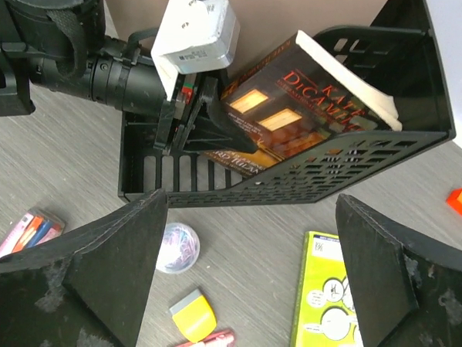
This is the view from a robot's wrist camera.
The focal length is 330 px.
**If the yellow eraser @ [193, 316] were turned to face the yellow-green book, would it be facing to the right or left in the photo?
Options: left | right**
right

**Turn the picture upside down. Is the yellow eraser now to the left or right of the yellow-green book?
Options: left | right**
right

